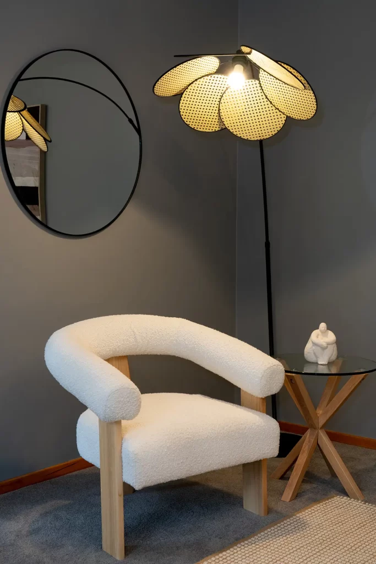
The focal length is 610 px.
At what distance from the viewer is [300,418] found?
3.37 metres

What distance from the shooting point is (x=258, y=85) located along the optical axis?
2.68 m

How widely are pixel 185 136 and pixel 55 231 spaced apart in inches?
39.1

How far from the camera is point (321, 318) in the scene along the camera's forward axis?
3.25 metres

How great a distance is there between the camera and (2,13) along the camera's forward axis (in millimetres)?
2404

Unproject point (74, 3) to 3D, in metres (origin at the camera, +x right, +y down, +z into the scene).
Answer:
(-0.50, -1.22, 2.66)

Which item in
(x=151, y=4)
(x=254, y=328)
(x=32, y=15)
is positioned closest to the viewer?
(x=32, y=15)

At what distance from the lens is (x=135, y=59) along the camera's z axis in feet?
9.66

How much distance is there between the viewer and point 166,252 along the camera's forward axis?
3.16 m

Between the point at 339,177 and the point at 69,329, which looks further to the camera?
the point at 339,177

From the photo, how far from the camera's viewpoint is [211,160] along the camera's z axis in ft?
11.2

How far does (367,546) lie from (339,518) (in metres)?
0.22

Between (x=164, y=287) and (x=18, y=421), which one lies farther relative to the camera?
(x=164, y=287)

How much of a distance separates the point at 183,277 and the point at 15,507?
1.42m

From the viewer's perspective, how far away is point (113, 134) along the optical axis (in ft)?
9.27

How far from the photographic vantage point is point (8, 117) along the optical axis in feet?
8.06

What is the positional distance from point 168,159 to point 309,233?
0.85 m

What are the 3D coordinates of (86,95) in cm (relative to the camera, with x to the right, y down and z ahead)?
(-45, -83, 271)

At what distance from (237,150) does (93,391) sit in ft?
6.87

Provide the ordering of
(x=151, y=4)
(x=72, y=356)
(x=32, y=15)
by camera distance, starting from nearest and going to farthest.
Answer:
(x=72, y=356) → (x=32, y=15) → (x=151, y=4)

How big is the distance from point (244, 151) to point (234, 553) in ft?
7.46

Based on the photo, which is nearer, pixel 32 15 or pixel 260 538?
pixel 260 538

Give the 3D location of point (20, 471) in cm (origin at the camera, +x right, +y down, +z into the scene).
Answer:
(-71, 80, 258)
